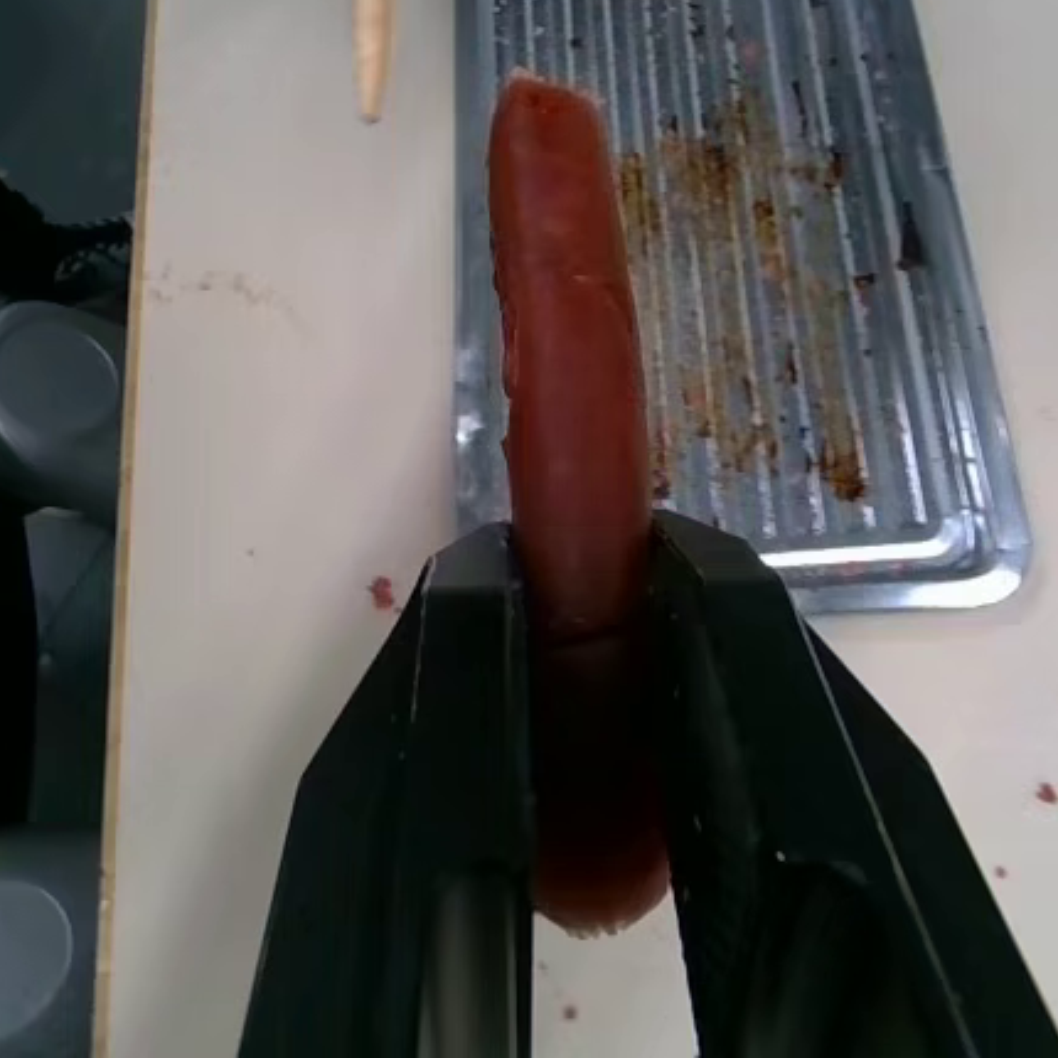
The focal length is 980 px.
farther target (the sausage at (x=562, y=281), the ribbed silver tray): the ribbed silver tray
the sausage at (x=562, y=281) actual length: 3 inches
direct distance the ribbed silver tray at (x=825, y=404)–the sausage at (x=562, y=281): 7 inches
